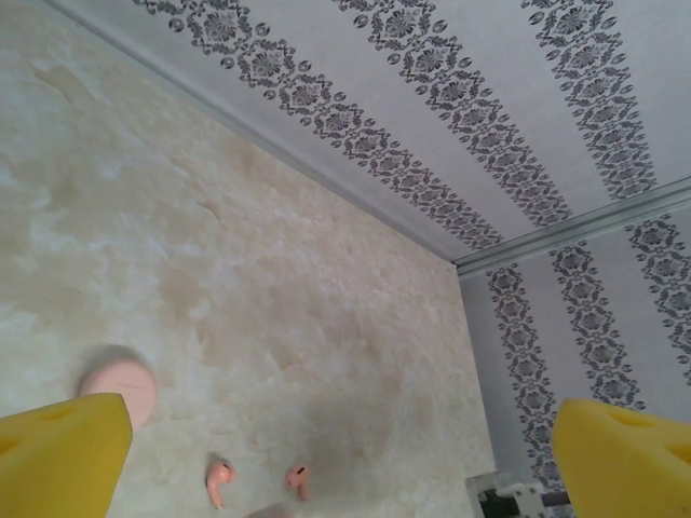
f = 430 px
Answer this for the image: the spot at pixel column 375, row 389 closer to the camera than the spot at pixel column 459, row 457?
=> yes
Looking at this photo, would you say the spot at pixel column 275, row 246 is nearer to the camera than the spot at pixel column 594, row 352?
=> yes
I'd like the distance from the camera to the spot at pixel column 507, row 396. Use inches.
=> 32
Is the camera more than 41 inches away from the spot at pixel column 425, row 457?
=> no
